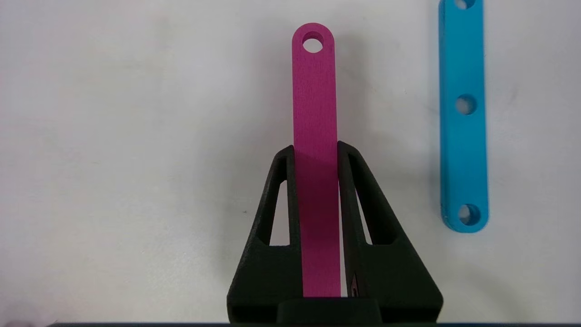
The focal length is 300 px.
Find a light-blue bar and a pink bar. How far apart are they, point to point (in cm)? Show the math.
Light-blue bar: at (463, 117), depth ≈ 13.7 cm
Pink bar: at (315, 90), depth ≈ 12.3 cm
Offset in the image plane ≈ 7.1 cm
Depth offset = 13.7 − 12.3 = 1.4 cm
Straight-line distance = √(offset in the image plane² + depth offset²) = √(7.1² + 1.4²) = 7.2 cm
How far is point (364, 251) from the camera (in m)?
0.08
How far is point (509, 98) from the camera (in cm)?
14.5
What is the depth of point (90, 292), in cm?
14.3
